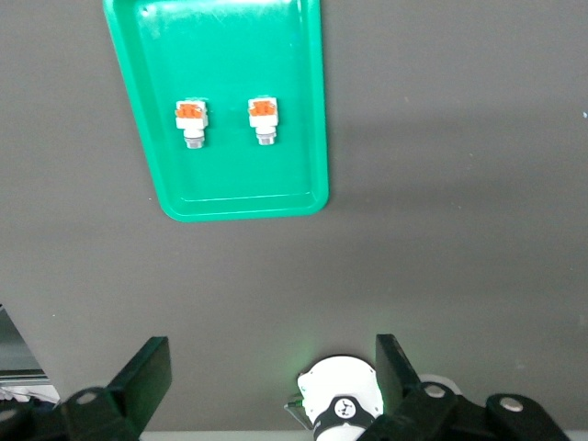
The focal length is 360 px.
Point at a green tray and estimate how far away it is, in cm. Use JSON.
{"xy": [221, 52], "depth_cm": 48.1}
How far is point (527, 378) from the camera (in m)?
0.74
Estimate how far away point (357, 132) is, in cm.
52.3
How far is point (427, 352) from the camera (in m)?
0.72
